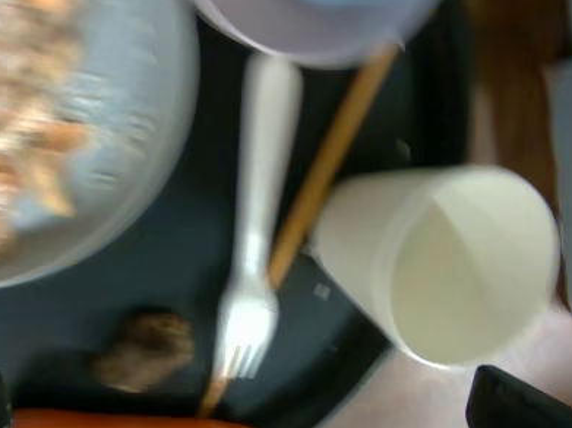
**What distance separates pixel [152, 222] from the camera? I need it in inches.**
Pixel [152, 222] sits about 8.7 inches away.

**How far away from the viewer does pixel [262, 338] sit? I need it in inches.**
It's 9.5 inches away.

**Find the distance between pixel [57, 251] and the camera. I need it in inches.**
It's 7.7 inches away.

